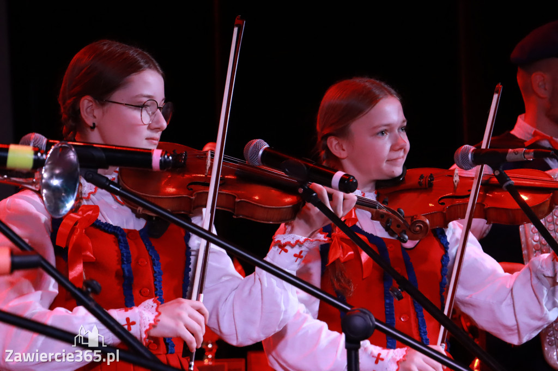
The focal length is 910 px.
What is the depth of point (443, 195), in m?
1.963
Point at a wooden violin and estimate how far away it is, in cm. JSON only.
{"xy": [244, 193], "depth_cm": 180.2}
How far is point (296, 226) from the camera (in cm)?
182.3
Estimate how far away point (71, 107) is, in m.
1.913
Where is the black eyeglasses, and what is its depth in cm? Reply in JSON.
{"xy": [149, 110], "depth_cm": 187.6}
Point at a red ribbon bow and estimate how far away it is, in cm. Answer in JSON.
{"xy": [77, 240], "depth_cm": 168.7}
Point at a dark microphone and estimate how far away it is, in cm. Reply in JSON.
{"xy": [112, 155], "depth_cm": 134.0}
